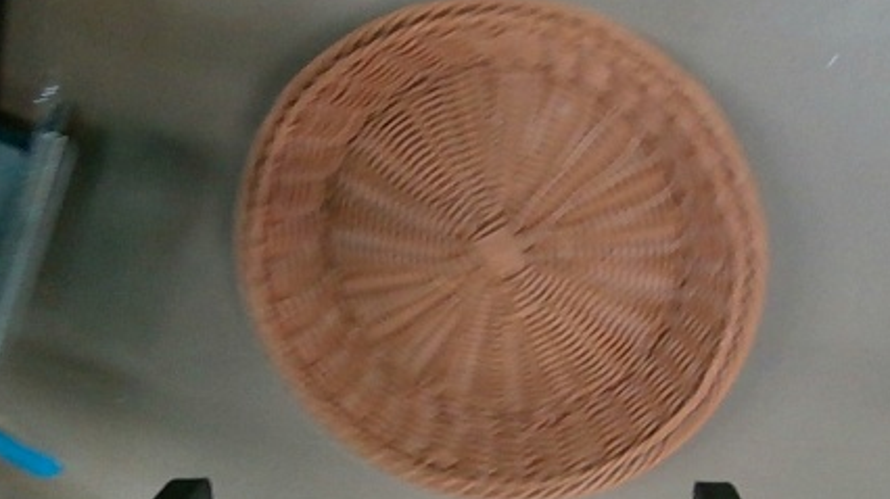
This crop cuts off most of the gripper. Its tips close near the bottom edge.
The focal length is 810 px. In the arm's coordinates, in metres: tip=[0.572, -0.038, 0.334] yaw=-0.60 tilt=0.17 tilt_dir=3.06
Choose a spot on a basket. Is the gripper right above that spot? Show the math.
Basket: pixel (502, 253)
Going straight down, the gripper lands at: (576, 190)
Gap right in the image ≈ -0.044 m
Gap up in the image ≈ -0.039 m
Image right, in the arm's axes = (cos(yaw), sin(yaw)) = (cos(-0.60), sin(-0.60)) = (0.825, -0.565)
Image up, in the arm's axes = (-sin(yaw), cos(yaw)) = (0.565, 0.825)
Move = gap right × image right + gap up × image up = -0.044 × (0.825, -0.565) + (-0.039) × (0.565, 0.825) = (-0.058, -0.007) m
Goal = tip + move = (0.572, -0.038) + (-0.058, -0.007) = (0.514, -0.045) m
Length of the move = √((-0.058)² + (-0.007)²) = 0.058 m
Lined up (within 0.02 m)? 0.058 ≥ 0.02, so no
